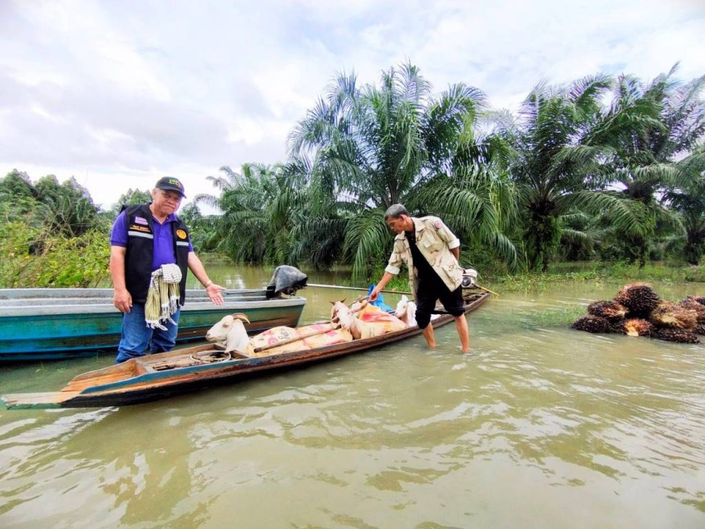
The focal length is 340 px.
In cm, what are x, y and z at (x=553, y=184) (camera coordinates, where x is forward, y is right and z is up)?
(1118, 654, 260)

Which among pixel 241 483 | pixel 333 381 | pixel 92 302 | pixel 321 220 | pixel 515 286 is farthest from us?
pixel 321 220

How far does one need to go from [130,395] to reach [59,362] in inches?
78.0

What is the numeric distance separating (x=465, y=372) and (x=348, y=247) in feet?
21.9

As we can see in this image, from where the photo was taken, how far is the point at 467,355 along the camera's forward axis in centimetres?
375

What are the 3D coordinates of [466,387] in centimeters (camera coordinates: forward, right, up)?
(285, 94, -102)

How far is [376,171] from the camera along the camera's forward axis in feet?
31.5

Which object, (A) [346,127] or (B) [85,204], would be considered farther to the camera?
(B) [85,204]

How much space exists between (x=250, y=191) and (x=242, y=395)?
62.0 ft

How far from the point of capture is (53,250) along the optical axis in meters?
5.16

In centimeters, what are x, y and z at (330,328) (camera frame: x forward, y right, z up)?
(387, -25, -72)

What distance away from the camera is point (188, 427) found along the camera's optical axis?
7.34 feet

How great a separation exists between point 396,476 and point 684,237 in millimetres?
21272

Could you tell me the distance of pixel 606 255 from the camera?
1877cm

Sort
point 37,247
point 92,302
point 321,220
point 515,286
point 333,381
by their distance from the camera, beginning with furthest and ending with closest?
point 321,220, point 515,286, point 37,247, point 92,302, point 333,381

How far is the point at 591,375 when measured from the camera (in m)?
3.11

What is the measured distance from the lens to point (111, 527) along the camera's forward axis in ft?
4.68

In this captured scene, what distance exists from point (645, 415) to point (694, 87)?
16.0 meters

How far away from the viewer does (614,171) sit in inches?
475

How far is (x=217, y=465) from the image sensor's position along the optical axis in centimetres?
185

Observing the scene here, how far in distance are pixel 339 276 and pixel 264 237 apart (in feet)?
31.0

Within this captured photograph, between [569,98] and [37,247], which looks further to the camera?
[569,98]

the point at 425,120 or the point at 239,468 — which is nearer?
the point at 239,468
